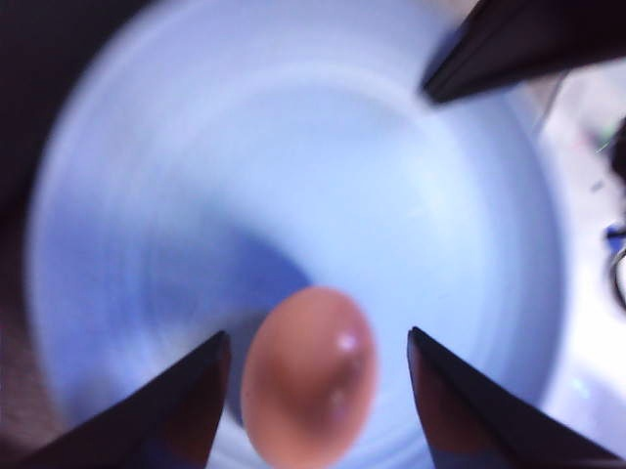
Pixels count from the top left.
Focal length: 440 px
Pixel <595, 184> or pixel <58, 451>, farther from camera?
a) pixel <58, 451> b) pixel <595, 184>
b

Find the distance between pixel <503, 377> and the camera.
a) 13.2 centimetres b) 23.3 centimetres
b

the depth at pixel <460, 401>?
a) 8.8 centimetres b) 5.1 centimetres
a

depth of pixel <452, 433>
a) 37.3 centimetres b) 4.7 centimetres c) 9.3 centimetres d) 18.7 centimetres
c

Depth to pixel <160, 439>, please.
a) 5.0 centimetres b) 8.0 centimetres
b

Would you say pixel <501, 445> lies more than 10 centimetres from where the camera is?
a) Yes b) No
b

